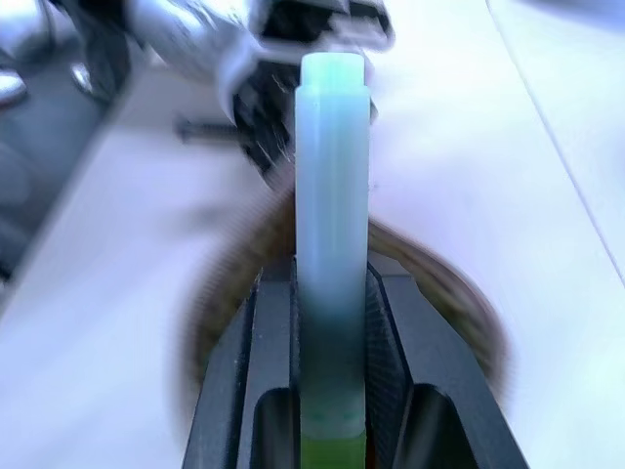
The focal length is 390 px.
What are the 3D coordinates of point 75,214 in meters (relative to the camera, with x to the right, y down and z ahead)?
(-0.156, -0.014, 0.259)

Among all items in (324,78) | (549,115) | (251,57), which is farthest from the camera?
(549,115)

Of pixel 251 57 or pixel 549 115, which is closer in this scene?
pixel 251 57

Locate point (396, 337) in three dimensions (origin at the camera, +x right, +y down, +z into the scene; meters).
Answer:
(0.015, 0.017, 0.064)

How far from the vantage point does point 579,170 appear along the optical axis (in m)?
0.38

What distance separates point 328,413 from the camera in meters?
0.09

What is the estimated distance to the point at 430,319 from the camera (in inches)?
2.70

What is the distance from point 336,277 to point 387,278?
0.035 feet

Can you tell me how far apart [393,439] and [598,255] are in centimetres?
34.4

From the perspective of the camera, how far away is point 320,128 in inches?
3.06

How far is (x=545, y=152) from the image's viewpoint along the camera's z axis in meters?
0.39

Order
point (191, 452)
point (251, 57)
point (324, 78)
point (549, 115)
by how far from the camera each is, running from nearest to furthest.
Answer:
point (191, 452) → point (324, 78) → point (251, 57) → point (549, 115)

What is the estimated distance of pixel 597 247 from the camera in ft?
1.07

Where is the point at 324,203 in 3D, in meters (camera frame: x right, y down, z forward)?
(0.004, -0.006, 0.078)

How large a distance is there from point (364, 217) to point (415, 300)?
0.069 feet

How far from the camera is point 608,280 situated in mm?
307

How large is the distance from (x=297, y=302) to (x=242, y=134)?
17.5cm

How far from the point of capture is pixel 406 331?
0.212 feet

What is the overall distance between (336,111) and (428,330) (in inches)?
1.77

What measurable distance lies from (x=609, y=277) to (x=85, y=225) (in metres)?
0.40

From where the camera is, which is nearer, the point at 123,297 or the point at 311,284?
the point at 311,284

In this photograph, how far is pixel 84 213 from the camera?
0.853 feet

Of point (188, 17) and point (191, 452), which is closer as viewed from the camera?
point (191, 452)
